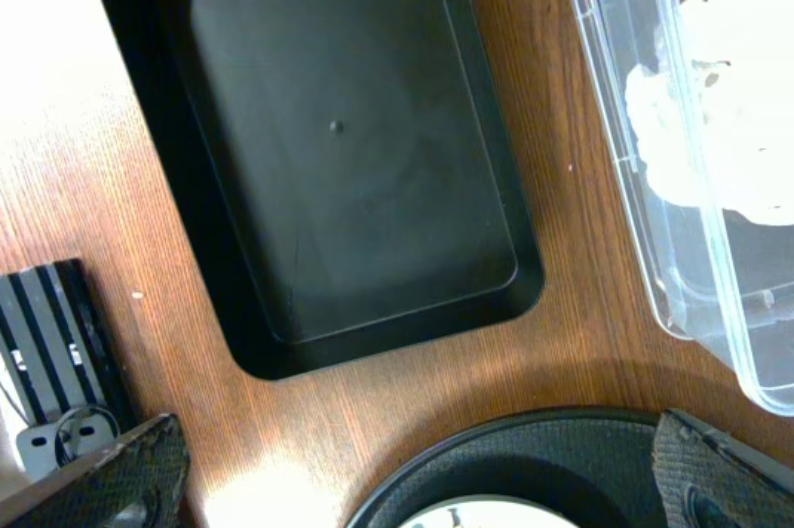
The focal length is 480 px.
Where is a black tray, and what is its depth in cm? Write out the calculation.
Position in the image: (319, 104)
Edges: (174, 196), (496, 107)
Span in pixels = sqrt((496 - 174)^2 + (196 - 107)^2) = 334 px
Actual span ≈ 19.6 cm
Depth = focal length * actual span / span in pixels = 480 * 19.6 / 334 = 28.2 cm
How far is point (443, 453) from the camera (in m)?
0.324
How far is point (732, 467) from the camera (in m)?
0.072
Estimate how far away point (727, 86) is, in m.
0.239
